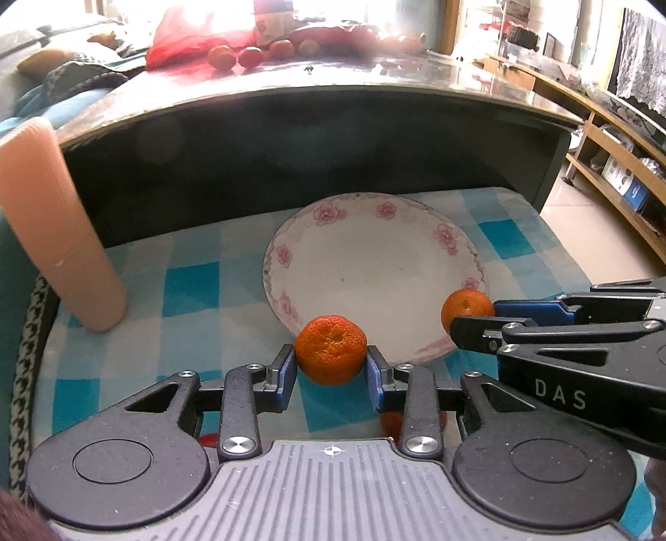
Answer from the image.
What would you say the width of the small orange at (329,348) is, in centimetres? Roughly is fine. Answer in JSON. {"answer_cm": 3}
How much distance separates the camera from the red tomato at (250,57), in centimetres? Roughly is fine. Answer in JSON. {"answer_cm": 27}
